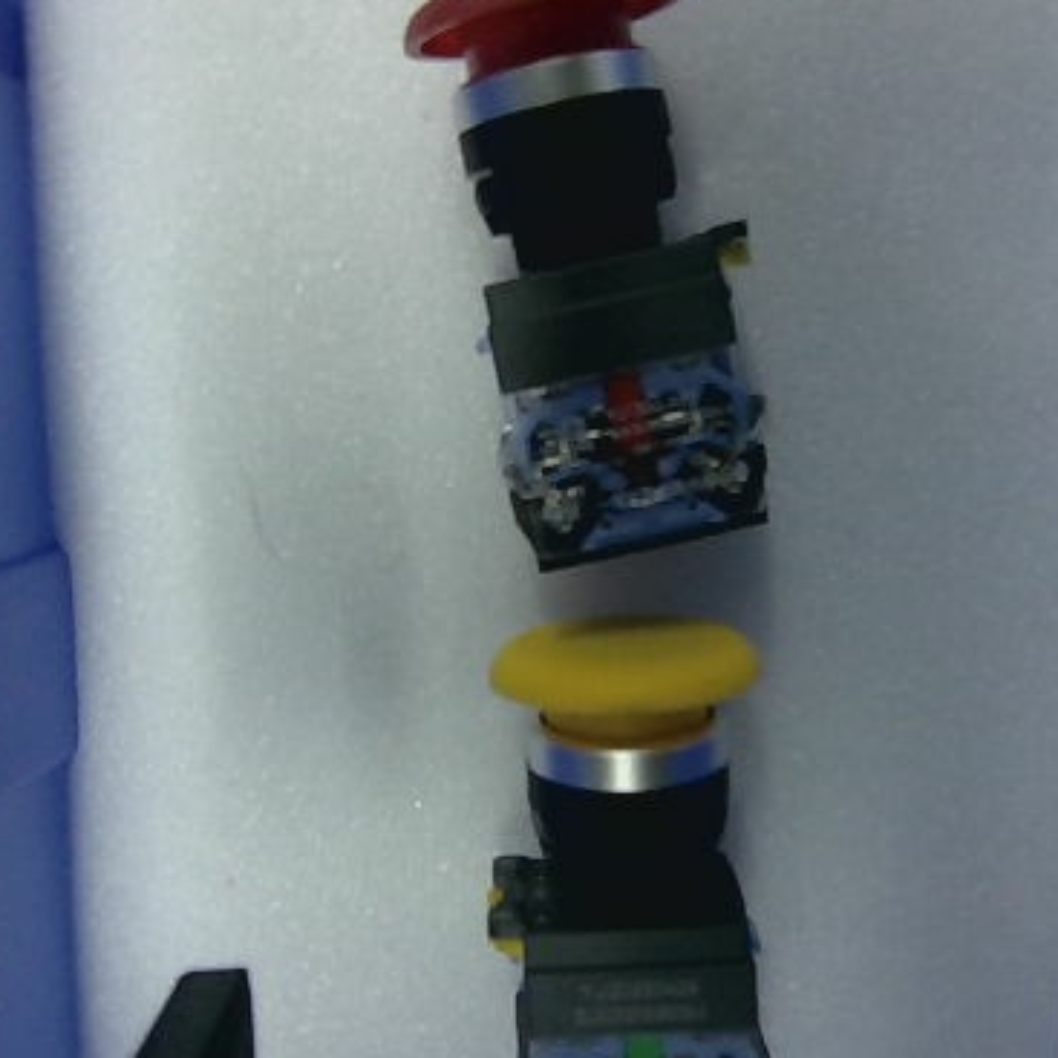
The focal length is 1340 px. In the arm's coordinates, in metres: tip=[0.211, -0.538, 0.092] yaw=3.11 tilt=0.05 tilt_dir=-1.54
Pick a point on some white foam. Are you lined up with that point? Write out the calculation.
White foam: at (903, 50)
Where the gripper would land: (660, 911)
Offset right in the image ≈ 0.041 m
Offset up in the image ≈ 0.124 m
Image right, in the arm's axes = (cos(yaw), sin(yaw)) = (cos(3.11), sin(3.11)) = (-1.000, 0.032)
Image up, in the arm's axes = (-sin(yaw), cos(yaw)) = (-0.032, -1.000)
Move = offset right × image right + offset up × image up = 0.041 × (-1.000, 0.032) + 0.124 × (-0.032, -1.000) = (-0.045, -0.123) m
Goal = tip + move = (0.211, -0.538) + (-0.045, -0.123) = (0.166, -0.661) m
Distance to move = √((-0.045)² + (-0.123)²) = 0.131 m
Lined up (within 0.02 m)? 0.131 ≥ 0.02, so no
